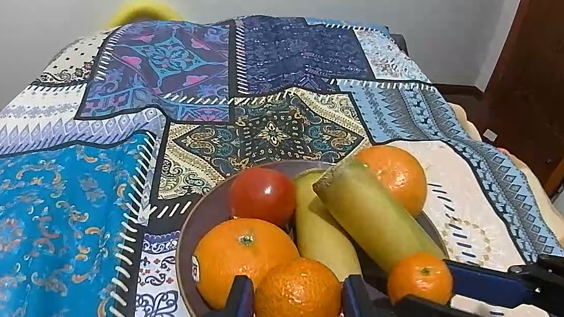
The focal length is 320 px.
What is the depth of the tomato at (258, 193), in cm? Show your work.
Actual size ≈ 4.6 cm
Edge pixels: (230, 187), (295, 202)
Apparent size = √((295 - 230)² + (202 - 187)²) = 67 px
Distance = focal length · actual size / apparent size = 320 · 4.6 / 67 = 22.0 cm
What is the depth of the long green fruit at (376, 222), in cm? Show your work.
Actual size ≈ 3.5 cm
Edge pixels: (356, 241), (398, 203)
Apparent size = √((398 - 356)² + (241 - 203)²) = 57 px
Distance = focal length · actual size / apparent size = 320 · 3.5 / 57 = 19.6 cm
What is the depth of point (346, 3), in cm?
120.6
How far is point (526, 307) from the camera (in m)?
0.219
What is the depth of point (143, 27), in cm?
41.4
